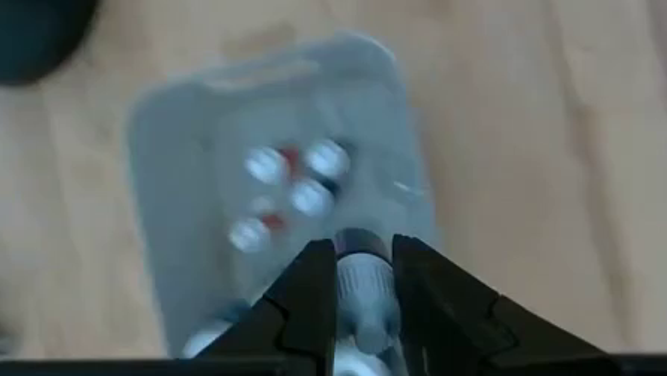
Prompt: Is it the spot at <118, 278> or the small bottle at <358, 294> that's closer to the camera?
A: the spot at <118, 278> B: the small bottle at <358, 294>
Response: B

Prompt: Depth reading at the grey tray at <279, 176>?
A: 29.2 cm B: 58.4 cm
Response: A

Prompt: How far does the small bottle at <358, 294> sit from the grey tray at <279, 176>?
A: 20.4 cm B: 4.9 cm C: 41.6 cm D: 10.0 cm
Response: A

